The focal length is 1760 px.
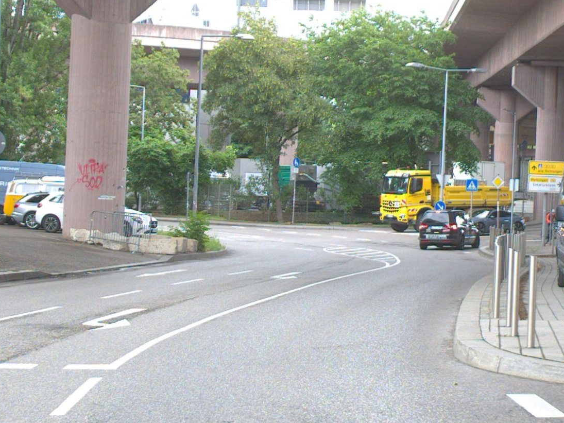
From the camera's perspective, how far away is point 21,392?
48.7 feet

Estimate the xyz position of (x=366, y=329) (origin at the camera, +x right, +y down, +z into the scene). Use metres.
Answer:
(1.10, 1.52, 22.93)

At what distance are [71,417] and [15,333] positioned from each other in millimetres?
8995

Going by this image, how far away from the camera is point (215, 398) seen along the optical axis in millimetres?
14598

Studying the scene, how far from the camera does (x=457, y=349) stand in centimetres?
1968

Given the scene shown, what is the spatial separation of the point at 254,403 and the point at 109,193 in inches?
1715

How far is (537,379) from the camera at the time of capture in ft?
52.0

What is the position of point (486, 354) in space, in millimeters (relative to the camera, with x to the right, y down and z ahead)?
(2014, 1403, 17392)

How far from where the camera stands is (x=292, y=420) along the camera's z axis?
42.4 feet

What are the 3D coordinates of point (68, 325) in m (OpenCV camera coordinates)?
(-2.82, 1.50, 23.27)

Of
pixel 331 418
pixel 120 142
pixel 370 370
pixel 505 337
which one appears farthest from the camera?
pixel 120 142

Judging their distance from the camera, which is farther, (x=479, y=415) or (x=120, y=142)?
(x=120, y=142)

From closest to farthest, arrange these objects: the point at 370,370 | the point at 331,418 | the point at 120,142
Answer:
the point at 331,418 → the point at 370,370 → the point at 120,142

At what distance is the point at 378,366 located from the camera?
694 inches

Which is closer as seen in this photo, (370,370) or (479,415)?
(479,415)

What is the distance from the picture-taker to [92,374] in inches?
659

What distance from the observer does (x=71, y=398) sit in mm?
14394

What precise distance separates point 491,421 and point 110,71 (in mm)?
45160

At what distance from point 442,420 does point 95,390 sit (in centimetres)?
331

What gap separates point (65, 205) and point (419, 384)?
4853 cm

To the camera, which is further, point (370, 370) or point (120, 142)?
point (120, 142)

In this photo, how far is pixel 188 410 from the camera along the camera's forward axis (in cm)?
1375

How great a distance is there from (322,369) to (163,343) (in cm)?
366
